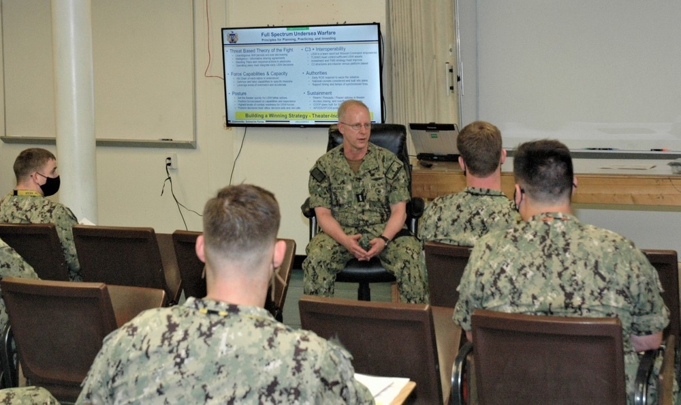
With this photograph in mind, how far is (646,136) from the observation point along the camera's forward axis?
17.9 ft

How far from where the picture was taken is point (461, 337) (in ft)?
8.15

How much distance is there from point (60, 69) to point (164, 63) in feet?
6.56

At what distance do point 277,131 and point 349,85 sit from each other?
0.80m

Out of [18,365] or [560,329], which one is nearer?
[560,329]

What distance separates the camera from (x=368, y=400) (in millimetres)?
1478

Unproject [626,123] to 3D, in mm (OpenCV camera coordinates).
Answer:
(2112, -582, 5500)

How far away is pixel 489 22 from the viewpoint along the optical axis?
227 inches

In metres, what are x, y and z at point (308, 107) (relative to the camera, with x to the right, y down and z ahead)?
(-0.26, -0.77, 6.03)

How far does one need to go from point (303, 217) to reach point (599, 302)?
4411mm

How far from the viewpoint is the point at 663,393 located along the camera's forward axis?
2057 millimetres

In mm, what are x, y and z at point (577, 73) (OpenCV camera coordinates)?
(1767, -961, 5539)

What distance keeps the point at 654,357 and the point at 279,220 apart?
125 cm

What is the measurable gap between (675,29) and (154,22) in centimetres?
427

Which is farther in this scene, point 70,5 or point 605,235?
point 70,5

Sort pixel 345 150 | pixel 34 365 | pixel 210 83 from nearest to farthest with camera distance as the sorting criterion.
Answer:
pixel 34 365
pixel 345 150
pixel 210 83

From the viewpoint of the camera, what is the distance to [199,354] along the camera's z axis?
4.55 ft

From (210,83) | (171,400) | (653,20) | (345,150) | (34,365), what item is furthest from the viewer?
(210,83)

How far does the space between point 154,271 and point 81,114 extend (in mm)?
1889

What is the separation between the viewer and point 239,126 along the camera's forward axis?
20.7 feet

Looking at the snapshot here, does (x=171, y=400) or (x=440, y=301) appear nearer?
(x=171, y=400)

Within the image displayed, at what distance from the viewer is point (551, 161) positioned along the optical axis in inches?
86.3

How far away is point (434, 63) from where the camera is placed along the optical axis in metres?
5.71
